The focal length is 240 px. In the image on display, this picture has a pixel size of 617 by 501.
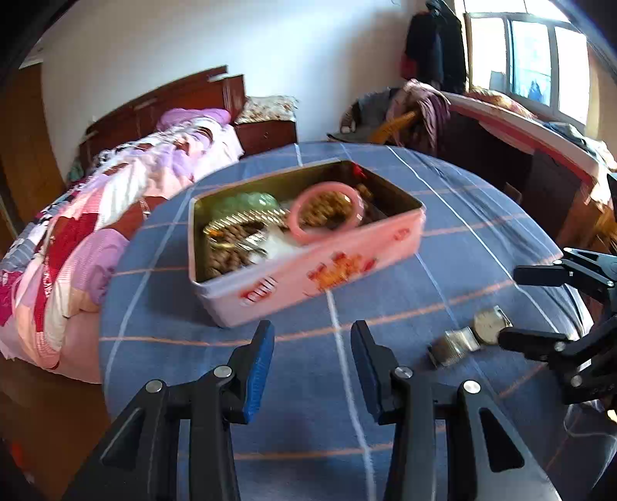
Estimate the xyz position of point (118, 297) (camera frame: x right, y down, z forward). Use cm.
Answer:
(-19.7, 3.2, 18.3)

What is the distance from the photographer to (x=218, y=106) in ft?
5.291

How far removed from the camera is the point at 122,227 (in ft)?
1.358

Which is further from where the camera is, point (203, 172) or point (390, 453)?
point (203, 172)

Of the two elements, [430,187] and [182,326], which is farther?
[430,187]

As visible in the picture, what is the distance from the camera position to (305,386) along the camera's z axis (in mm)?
130

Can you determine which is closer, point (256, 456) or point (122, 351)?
point (256, 456)

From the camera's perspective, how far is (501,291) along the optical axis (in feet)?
0.540

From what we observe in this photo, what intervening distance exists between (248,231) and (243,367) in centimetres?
17.2

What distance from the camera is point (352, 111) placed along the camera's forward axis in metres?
1.255

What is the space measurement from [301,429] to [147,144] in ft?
5.811

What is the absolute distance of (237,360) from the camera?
86 millimetres

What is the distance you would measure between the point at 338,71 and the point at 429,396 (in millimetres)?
2567

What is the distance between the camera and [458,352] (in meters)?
0.119

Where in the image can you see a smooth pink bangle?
(326, 212)

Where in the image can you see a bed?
(96, 239)

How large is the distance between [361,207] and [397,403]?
0.188m

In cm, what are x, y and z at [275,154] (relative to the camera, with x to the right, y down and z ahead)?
(-6.8, -21.2, 41.4)

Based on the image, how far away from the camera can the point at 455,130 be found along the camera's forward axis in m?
1.070
